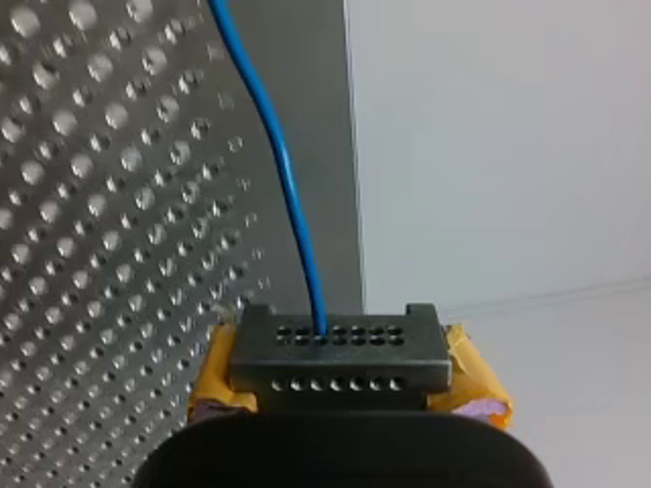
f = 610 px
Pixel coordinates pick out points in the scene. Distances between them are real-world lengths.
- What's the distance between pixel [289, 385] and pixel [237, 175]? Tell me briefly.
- Straight line: 0.167 m.
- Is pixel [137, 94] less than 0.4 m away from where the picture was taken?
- Yep.
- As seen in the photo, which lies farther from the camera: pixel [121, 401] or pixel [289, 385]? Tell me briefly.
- Pixel [121, 401] is further.
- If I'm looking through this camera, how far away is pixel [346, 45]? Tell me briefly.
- Around 0.241 m.
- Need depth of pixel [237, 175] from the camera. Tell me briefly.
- That's 0.266 m.
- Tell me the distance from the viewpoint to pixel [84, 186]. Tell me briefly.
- 0.260 m.
